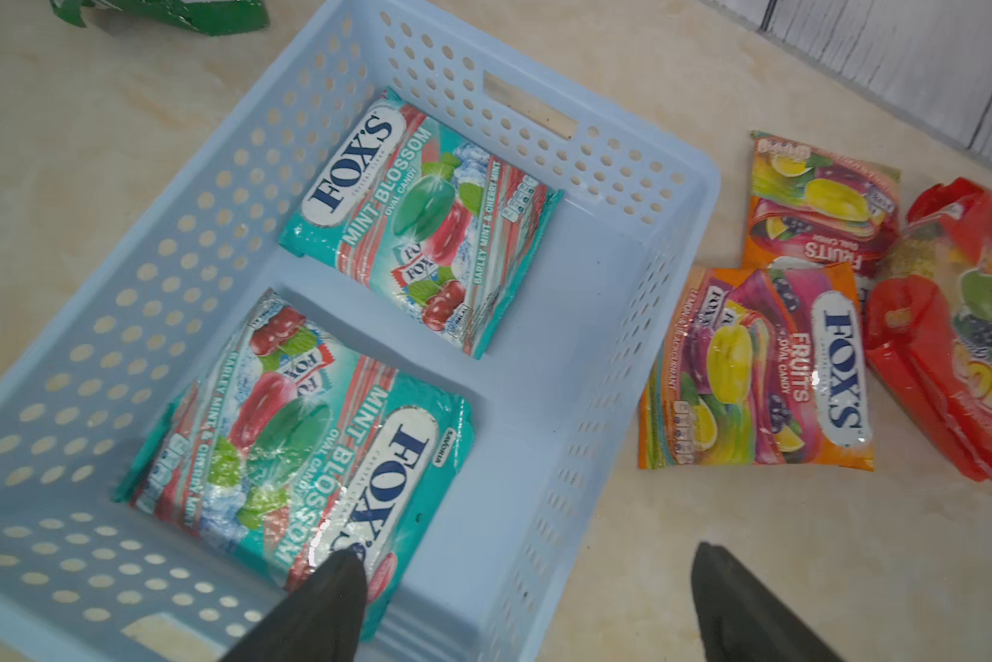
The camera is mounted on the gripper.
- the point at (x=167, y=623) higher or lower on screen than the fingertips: lower
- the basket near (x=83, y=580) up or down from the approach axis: down
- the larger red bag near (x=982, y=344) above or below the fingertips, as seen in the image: above
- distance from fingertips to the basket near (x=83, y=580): 9 inches
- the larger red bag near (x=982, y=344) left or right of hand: right
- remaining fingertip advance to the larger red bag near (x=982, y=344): 7 inches
